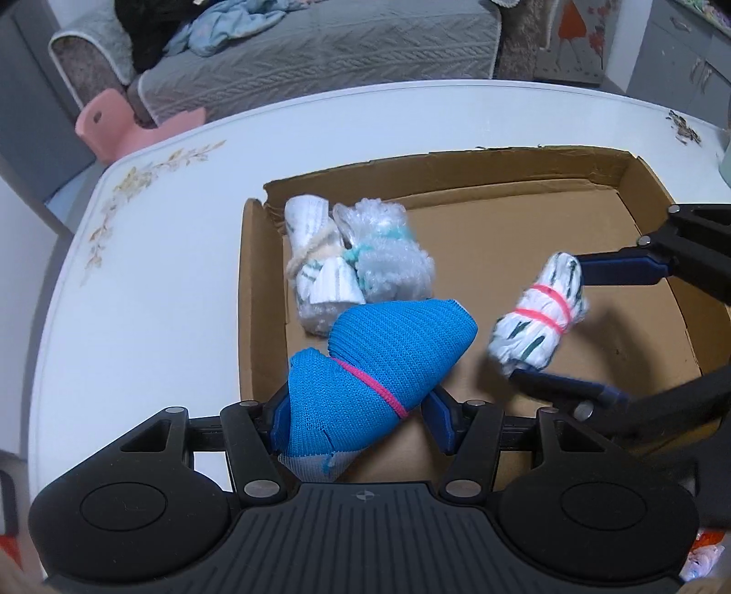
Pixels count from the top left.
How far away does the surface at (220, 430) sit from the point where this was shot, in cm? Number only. 9.9
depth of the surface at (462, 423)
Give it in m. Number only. 0.110
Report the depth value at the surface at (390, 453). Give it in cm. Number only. 19.5
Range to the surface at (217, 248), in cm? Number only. 26.8
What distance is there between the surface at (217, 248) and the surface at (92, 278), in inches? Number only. 6.2
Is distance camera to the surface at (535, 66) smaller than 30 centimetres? No
